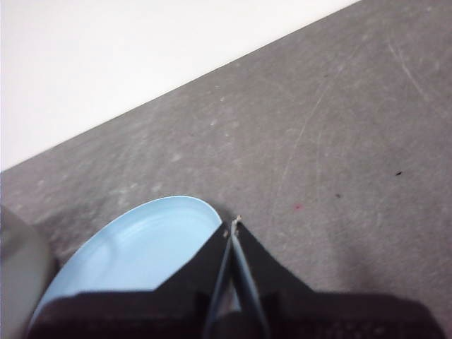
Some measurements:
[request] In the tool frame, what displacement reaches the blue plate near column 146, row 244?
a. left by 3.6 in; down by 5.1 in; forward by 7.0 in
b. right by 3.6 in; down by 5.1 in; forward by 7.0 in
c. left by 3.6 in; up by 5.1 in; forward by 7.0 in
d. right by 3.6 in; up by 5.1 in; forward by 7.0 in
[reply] a
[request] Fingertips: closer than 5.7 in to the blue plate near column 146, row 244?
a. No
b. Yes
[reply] a
